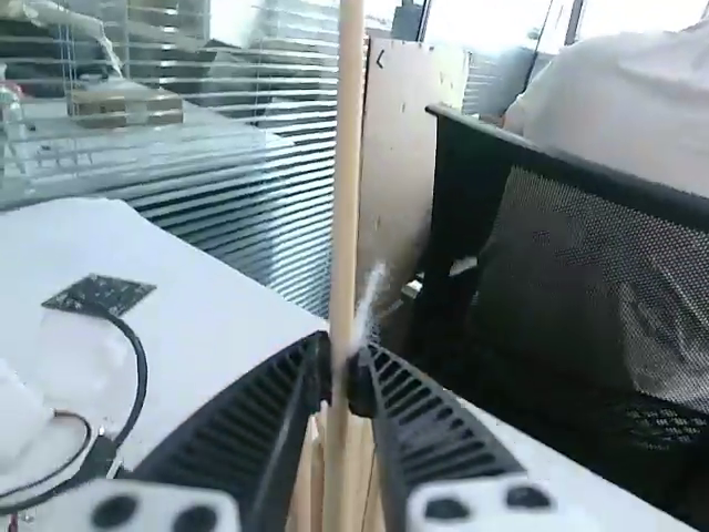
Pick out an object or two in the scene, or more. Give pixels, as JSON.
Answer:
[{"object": "stick", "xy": [349, 165]}]

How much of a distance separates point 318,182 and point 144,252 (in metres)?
0.62

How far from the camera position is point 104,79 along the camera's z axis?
0.70 m

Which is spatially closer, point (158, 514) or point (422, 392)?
point (158, 514)

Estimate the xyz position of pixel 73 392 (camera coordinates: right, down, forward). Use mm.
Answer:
(-210, 91, 362)

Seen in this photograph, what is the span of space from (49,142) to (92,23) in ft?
0.55

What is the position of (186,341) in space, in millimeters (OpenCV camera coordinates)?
(-153, 65, 430)

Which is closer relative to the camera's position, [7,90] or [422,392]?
[422,392]

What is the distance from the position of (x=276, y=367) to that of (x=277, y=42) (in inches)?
36.90

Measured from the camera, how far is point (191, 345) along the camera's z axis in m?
0.43

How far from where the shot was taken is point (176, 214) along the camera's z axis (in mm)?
856

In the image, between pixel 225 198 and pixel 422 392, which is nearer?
pixel 422 392

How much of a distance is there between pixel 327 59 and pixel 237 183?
13.25 inches

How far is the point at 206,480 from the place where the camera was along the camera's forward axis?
0.08 meters

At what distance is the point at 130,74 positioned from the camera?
2.390ft

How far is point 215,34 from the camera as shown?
2.695 ft

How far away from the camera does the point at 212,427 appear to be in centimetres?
9.5

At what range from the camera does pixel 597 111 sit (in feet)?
2.13
